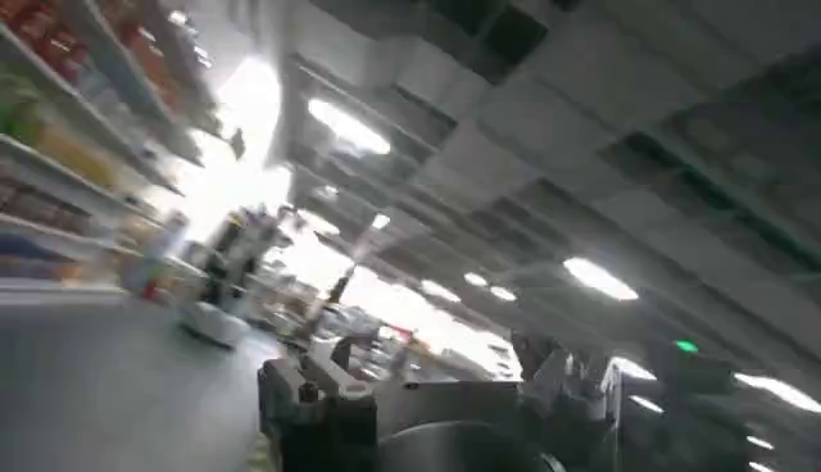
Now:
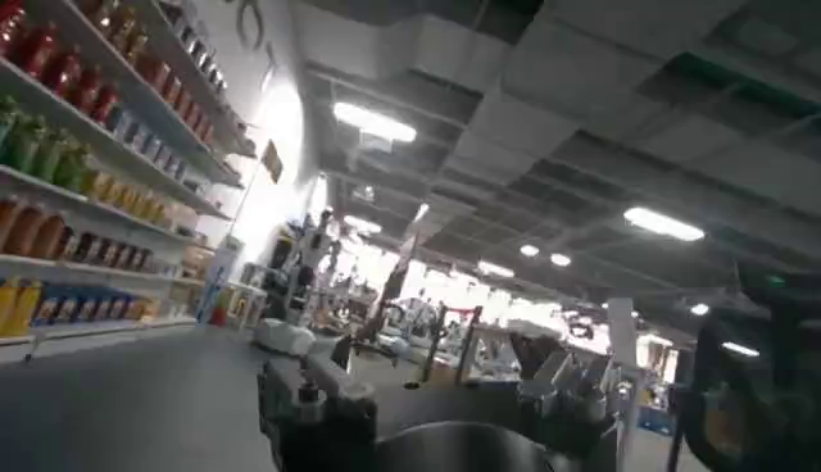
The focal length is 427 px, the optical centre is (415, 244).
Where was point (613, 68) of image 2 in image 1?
[579, 130]
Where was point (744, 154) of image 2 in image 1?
[678, 231]
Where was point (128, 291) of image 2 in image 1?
[55, 251]
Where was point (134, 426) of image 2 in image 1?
[33, 398]
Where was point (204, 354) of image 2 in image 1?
[126, 329]
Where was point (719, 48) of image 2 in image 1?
[670, 134]
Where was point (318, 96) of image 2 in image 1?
[299, 89]
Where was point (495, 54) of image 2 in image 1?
[477, 90]
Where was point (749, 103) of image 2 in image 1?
[689, 187]
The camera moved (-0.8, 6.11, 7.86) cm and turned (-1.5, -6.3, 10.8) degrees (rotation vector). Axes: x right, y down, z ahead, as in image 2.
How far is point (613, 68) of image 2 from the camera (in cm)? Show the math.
In image 1: (579, 130)
Lens distortion: small
With the camera's turn undone = (579, 130) rotated by (1.5, 6.3, -10.8) degrees = (610, 77)
Parallax in y = 77 − 68 = 9 px, too small to triangulate
Depth by eye ≈ 366.7 cm
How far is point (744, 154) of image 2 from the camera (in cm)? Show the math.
In image 1: (678, 231)
Lens distortion: small
With the camera's turn undone = (678, 231) rotated by (1.5, 6.3, -10.8) degrees = (739, 161)
Parallax in y = 161 − 154 = 7 px, too small to triangulate
Depth by eye ≈ 453.0 cm
